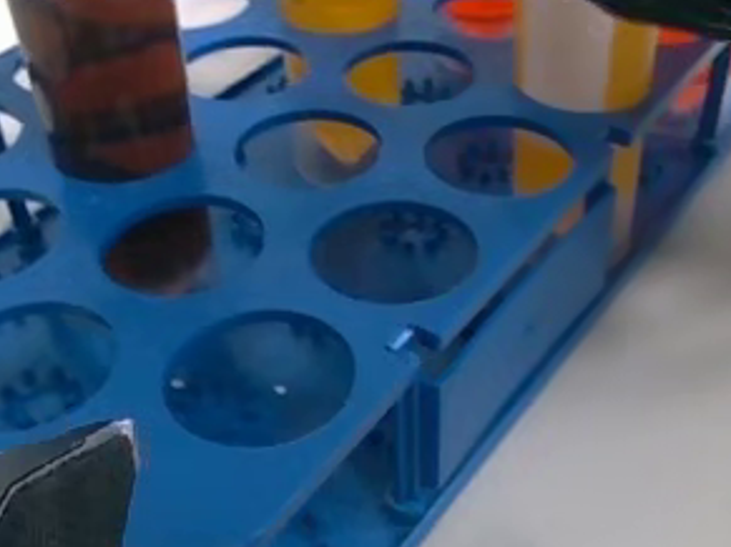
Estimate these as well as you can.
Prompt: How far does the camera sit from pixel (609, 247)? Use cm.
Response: 20.6 cm.

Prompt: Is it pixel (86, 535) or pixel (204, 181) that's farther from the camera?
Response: Pixel (204, 181).

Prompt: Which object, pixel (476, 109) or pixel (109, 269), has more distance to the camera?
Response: Pixel (476, 109).

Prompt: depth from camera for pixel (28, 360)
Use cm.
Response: 15.9 cm.

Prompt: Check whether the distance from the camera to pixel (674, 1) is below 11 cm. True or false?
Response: False.

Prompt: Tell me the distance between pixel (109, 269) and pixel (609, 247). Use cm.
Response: 10.1 cm.

